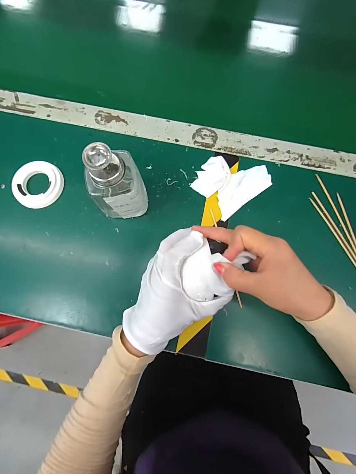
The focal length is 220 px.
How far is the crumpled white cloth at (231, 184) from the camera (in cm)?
32.7
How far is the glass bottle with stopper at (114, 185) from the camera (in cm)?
26.9
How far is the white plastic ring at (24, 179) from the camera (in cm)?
32.9
